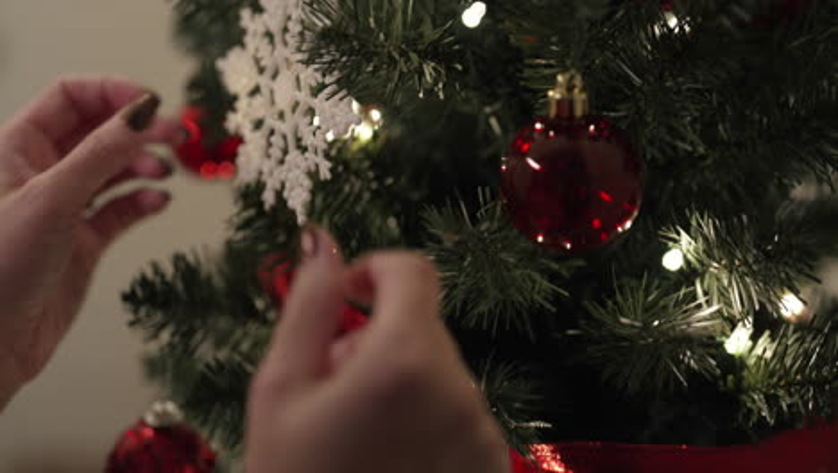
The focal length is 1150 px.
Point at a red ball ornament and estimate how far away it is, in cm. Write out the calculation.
Position in the image: (572, 176)
Edges: (563, 74), (579, 253)
Size in pixels = sqrt((579 - 563)^2 + (253 - 74)^2) = 180 px
Physical size: about 7.6 cm
Distance from the camera = focal length * physical size / size in pixels = 1150 * 7.6 / 180 = 48.6 cm
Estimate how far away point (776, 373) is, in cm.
58.2
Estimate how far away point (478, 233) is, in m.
0.56
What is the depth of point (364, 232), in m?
0.66
